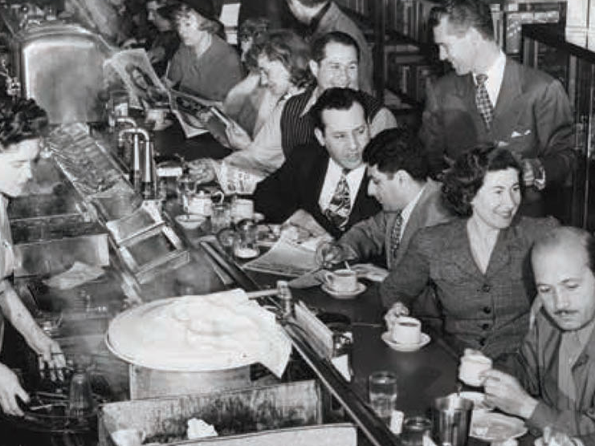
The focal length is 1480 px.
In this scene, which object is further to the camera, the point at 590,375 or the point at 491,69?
the point at 491,69

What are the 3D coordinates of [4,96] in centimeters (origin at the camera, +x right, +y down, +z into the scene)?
(-161, -69, 823)

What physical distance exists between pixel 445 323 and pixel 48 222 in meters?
1.71

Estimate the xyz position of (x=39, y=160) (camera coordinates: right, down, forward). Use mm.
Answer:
(-1129, -272, 6553)

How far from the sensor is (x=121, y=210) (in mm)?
5620

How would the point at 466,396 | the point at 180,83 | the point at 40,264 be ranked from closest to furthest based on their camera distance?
1. the point at 466,396
2. the point at 40,264
3. the point at 180,83

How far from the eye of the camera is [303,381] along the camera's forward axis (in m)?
3.68

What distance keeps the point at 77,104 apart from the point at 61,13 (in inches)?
76.1

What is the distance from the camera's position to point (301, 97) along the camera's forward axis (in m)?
6.48

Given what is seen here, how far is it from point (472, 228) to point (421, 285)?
9.9 inches

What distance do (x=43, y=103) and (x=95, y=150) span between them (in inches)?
39.0

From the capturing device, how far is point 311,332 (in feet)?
12.8

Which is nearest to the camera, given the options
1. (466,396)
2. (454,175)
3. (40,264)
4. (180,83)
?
(466,396)

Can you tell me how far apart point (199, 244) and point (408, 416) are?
158 centimetres

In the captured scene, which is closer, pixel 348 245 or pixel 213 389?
pixel 213 389

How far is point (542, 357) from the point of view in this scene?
4.17 m

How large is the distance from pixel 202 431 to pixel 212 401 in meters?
0.11

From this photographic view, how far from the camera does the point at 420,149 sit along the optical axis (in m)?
5.09

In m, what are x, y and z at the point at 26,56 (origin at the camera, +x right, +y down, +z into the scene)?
(-1.33, -0.82, 7.40)

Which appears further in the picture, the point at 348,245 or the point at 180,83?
the point at 180,83

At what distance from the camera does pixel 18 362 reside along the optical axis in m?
5.09

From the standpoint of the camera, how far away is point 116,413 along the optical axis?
3.52 metres

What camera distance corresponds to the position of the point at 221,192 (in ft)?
19.8
